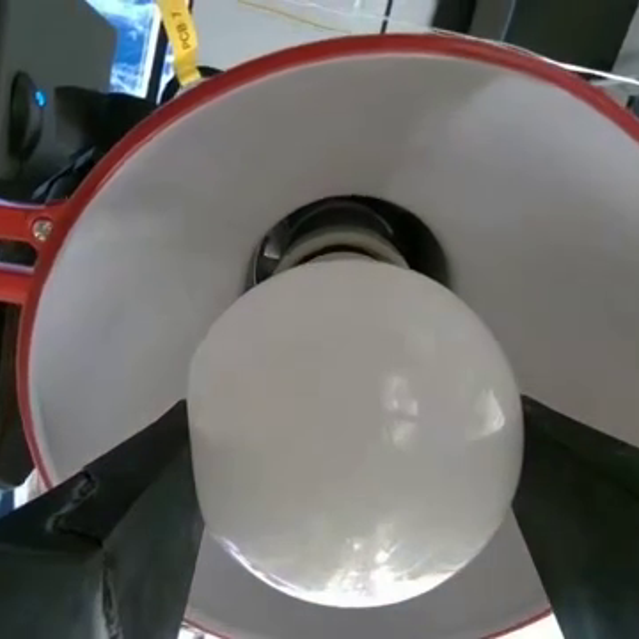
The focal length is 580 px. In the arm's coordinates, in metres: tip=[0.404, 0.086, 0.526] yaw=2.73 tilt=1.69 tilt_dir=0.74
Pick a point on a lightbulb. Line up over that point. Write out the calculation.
Lightbulb: at (352, 426)
Going straight down, the gripper lands: left of the picture
Offset right in the picture ≈ 0.017 m
Offset up in the picture ≈ 0.014 m
Picture right, in the arm's axes = (cos(yaw), sin(yaw)) = (cos(2.73), sin(2.73)) = (-0.916, 0.400)
Picture up, in the arm's axes = (-sin(yaw), cos(yaw)) = (-0.400, -0.916)
Move = offset right · picture right + offset up · picture up = 0.017 · (-0.916, 0.400) + 0.014 · (-0.400, -0.916) = (-0.021, -0.006) m
Goal = tip + move = (0.404, 0.086) + (-0.021, -0.006) = (0.383, 0.080) m
Distance to move = √((-0.021)² + (-0.006)²) = 0.022 m
Lined up before the move (within 0.02 m)? 0.022 ≥ 0.02, so no
